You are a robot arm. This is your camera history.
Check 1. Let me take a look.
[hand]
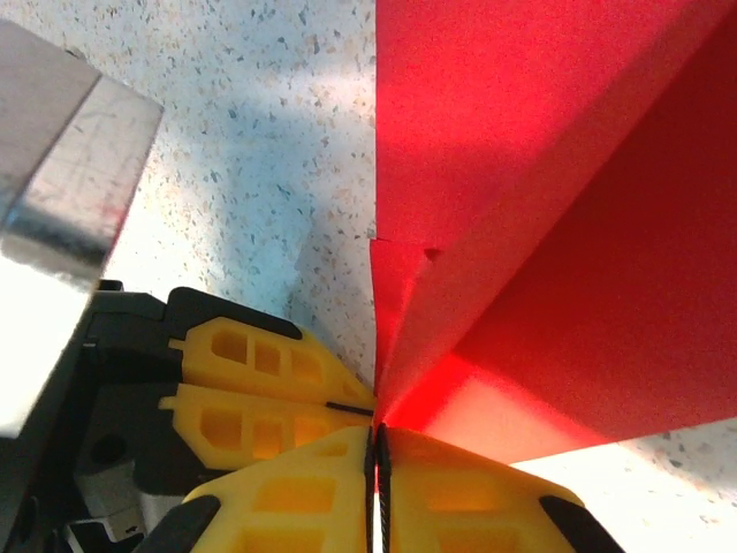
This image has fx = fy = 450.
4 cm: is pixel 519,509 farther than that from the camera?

yep

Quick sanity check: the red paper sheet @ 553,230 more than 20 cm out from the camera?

nope

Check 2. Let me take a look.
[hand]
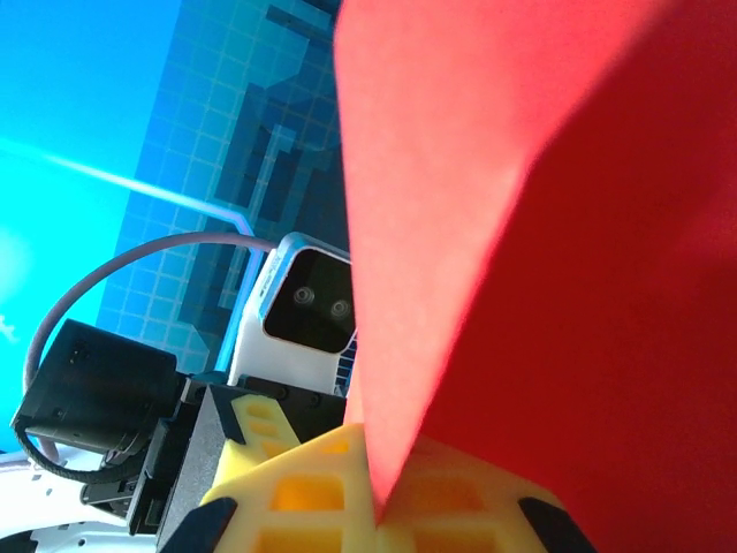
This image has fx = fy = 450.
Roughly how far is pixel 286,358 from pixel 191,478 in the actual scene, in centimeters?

6.7

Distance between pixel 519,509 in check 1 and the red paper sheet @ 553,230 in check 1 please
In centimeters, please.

5.2

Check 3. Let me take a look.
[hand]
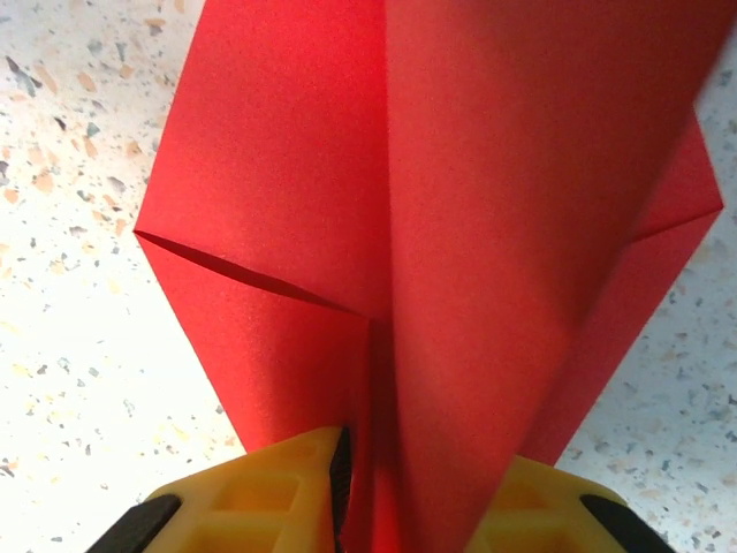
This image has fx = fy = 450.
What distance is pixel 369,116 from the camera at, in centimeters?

7.7

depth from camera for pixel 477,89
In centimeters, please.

6.1

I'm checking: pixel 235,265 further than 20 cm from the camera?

nope

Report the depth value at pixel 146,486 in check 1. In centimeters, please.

8.5

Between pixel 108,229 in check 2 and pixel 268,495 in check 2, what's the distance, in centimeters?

67.5

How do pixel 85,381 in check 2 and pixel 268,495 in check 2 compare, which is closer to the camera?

pixel 268,495 in check 2

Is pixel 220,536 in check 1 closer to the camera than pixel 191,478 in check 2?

yep

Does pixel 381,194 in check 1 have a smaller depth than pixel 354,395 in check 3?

nope

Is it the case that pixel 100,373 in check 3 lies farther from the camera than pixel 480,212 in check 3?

yep

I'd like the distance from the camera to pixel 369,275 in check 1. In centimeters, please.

12.8

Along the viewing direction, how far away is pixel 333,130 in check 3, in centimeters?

7.7

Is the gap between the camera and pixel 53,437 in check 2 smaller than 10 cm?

nope

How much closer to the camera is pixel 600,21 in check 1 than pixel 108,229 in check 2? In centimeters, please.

55.4

